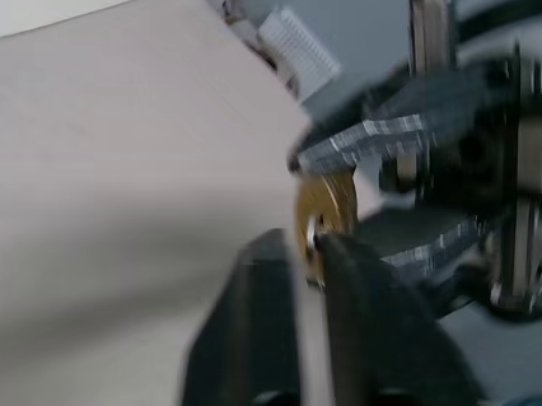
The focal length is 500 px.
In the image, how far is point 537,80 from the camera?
0.15 metres

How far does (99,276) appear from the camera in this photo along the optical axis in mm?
258

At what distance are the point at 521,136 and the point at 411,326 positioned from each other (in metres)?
0.11

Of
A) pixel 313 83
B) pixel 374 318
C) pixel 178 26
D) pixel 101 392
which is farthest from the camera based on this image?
pixel 313 83

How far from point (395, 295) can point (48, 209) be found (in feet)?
0.74

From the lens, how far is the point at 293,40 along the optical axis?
3.686ft

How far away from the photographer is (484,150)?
6.25 inches

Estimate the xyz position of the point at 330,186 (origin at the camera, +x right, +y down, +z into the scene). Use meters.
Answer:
(0.015, -0.004, 0.125)

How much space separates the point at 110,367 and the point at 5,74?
0.18m

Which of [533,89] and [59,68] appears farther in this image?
[59,68]

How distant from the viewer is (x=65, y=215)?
0.26m

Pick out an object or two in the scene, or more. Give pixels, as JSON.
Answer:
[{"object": "padlock", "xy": [327, 210]}]

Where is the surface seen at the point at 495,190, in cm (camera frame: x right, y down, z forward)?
(7.1, -0.4, 16.0)

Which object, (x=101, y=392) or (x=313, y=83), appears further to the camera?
(x=313, y=83)

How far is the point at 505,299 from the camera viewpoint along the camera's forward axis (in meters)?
0.17

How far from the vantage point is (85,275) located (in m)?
0.25

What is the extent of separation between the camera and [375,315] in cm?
7.2

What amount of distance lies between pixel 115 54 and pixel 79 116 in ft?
0.32
